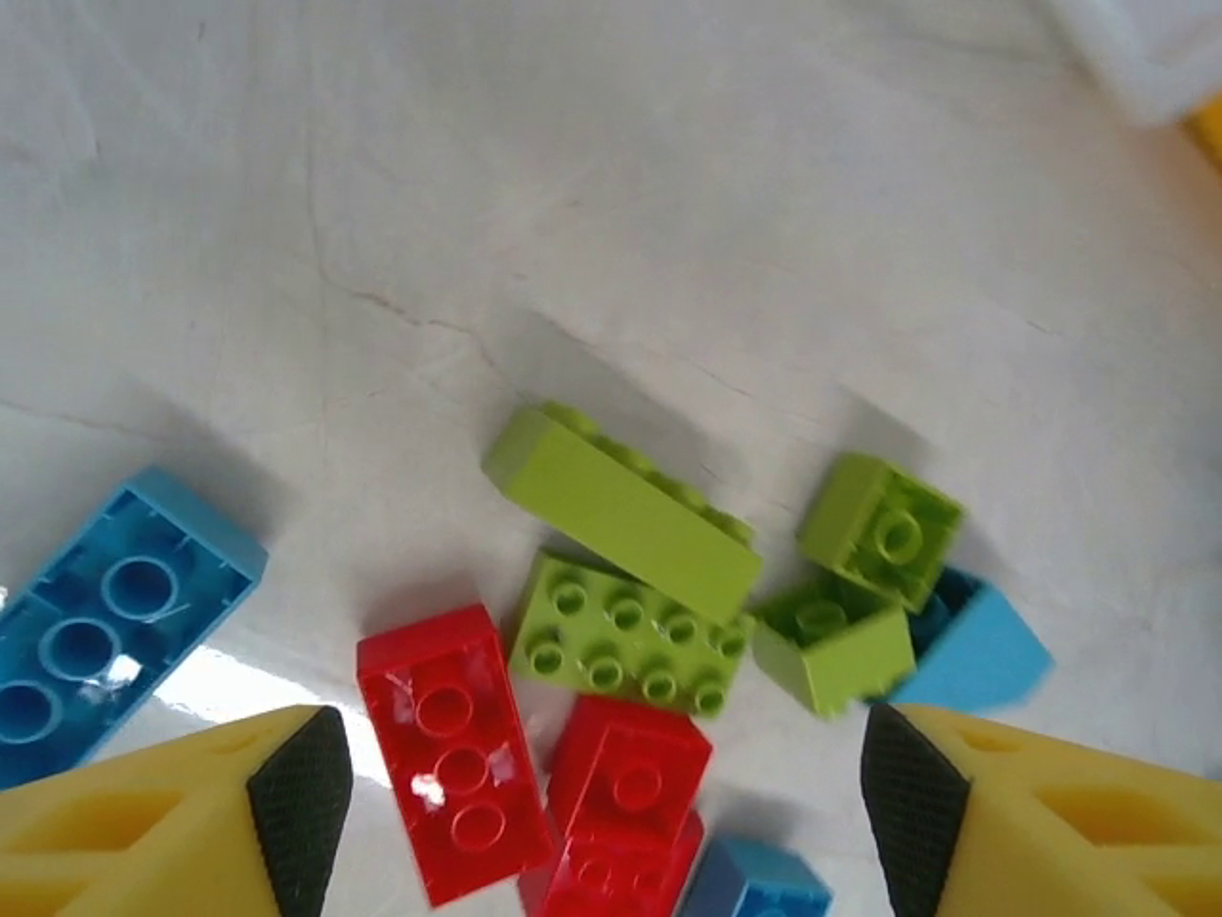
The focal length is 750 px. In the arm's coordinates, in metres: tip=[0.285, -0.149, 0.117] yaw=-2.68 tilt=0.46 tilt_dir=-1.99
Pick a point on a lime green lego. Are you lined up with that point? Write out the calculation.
Lime green lego: at (600, 631)
Going straight down, the gripper lands at: (460, 541)
Offset right in the image ≈ 0.032 m
Offset up in the image ≈ -0.024 m
Image right, in the arm's axes = (cos(yaw), sin(yaw)) = (cos(-2.68), sin(-2.68)) = (-0.895, -0.445)
Image up, in the arm's axes = (-sin(yaw), cos(yaw)) = (0.445, -0.895)
Move = offset right * image right + offset up * image up = 0.032 * (-0.895, -0.445) + (-0.024) * (0.445, -0.895) = (-0.039, 0.007) m
Target = tip + move = (0.285, -0.149) + (-0.039, 0.007) = (0.246, -0.142) m
Length of the move = sqrt((-0.039)^2 + 0.007^2) = 0.040 m
Lined up (within 0.02 m)? 0.040 >= 0.02, so no
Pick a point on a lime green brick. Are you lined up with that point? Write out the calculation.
Lime green brick: at (569, 476)
Going straight down, the gripper lands at: (460, 541)
Offset right in the image ≈ 0.018 m
Offset up in the image ≈ 0.021 m
Image right, in the arm's axes = (cos(yaw), sin(yaw)) = (cos(-2.68), sin(-2.68)) = (-0.895, -0.445)
Image up, in the arm's axes = (-sin(yaw), cos(yaw)) = (0.445, -0.895)
Move = offset right * image right + offset up * image up = 0.018 * (-0.895, -0.445) + 0.021 * (0.445, -0.895) = (-0.007, -0.027) m
Target = tip + move = (0.285, -0.149) + (-0.007, -0.027) = (0.278, -0.176) m
Length of the move = sqrt((-0.007)^2 + (-0.027)^2) = 0.028 m
Lined up (within 0.02 m)? 0.028 >= 0.02, so no
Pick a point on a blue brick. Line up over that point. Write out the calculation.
Blue brick: at (159, 568)
Going straight down, the gripper lands at: (460, 541)
Offset right in the image ≈ -0.063 m
Offset up in the image ≈ 0.007 m (measured parallel to the ground, though from here the point appears below the landing spot)
Image right, in the arm's axes = (cos(yaw), sin(yaw)) = (cos(-2.68), sin(-2.68)) = (-0.895, -0.445)
Image up, in the arm's axes = (-sin(yaw), cos(yaw)) = (0.445, -0.895)
Move = offset right * image right + offset up * image up = -0.063 * (-0.895, -0.445) + 0.007 * (0.445, -0.895) = (0.060, 0.022) m
Target = tip + move = (0.285, -0.149) + (0.060, 0.022) = (0.345, -0.127) m
Length of the move = sqrt(0.060^2 + 0.022^2) = 0.064 m
Lined up already (within 0.02 m)? 0.064 >= 0.02, so no
